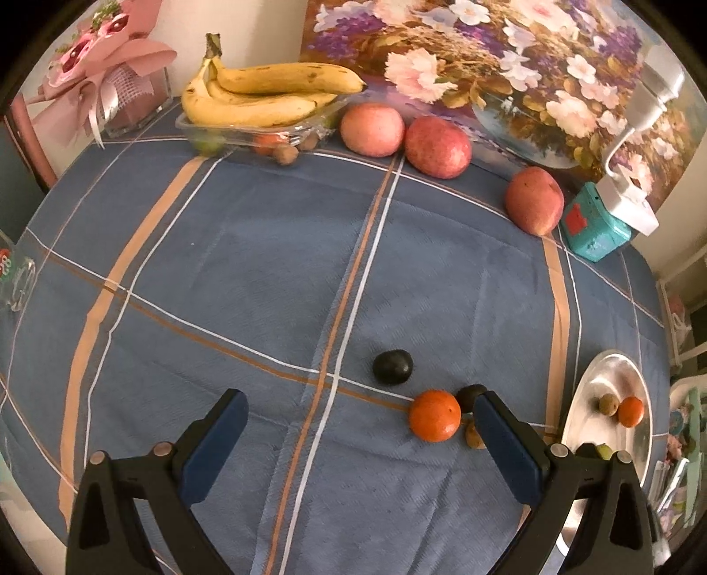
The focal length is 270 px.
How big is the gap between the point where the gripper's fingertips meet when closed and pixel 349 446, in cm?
6.4

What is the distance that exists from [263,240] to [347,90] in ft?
0.561

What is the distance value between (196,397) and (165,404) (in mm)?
29

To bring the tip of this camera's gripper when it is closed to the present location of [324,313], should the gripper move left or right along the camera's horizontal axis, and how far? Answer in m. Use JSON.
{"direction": "left", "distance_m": 0.024}

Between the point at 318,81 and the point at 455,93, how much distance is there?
0.522ft

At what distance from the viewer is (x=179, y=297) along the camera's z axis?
18.4cm

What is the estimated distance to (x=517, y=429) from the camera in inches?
2.91

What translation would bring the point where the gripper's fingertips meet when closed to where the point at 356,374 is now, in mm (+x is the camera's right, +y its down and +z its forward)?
(-1, 9, 52)

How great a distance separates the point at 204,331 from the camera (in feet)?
0.584

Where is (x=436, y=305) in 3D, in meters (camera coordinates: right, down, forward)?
(0.063, -0.004, 0.210)

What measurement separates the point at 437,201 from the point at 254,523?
319 mm

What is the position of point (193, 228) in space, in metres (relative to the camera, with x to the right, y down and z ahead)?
(-0.150, -0.076, 0.208)

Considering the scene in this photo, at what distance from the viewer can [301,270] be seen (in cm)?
20.6

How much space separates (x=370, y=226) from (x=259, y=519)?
0.807 feet

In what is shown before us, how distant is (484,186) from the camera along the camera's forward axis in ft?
0.923

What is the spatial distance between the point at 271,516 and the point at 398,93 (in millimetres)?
426

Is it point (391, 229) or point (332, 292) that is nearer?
point (332, 292)

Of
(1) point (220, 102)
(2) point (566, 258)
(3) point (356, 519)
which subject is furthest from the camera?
(2) point (566, 258)

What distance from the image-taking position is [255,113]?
0.648 ft

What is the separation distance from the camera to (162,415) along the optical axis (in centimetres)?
14.9

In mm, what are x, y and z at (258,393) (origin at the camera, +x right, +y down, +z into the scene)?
(-66, 56, 168)

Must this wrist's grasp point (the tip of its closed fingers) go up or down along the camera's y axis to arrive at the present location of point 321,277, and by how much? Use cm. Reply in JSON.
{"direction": "up", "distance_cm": 6.0}

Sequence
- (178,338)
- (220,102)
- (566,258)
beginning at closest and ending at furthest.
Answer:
(178,338), (220,102), (566,258)

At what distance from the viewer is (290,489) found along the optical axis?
147 millimetres

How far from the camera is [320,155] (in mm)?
261

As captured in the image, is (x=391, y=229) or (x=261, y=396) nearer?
(x=261, y=396)

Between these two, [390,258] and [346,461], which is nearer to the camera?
[346,461]
